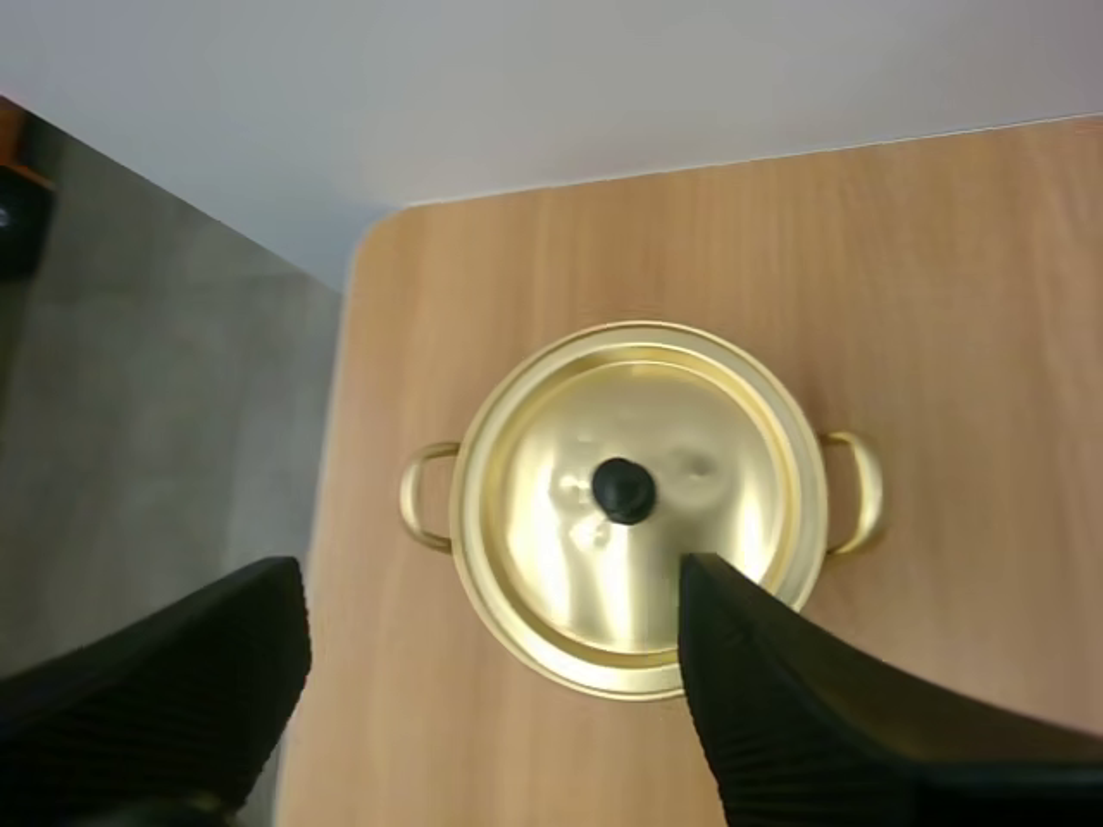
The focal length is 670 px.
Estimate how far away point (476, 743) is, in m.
0.373
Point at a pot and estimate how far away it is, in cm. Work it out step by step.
Location: (623, 502)
Opposite edges: (490, 630), (781, 384)
Apparent span = sqrt((781 - 490)^2 + (630 - 384)^2) = 381 px
Physical span: about 17.2 cm
Distance from the camera = focal length * physical span / apparent span = 670 * 17.2 / 381 = 30.2 cm
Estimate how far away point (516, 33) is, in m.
0.315
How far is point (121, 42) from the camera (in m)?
0.330
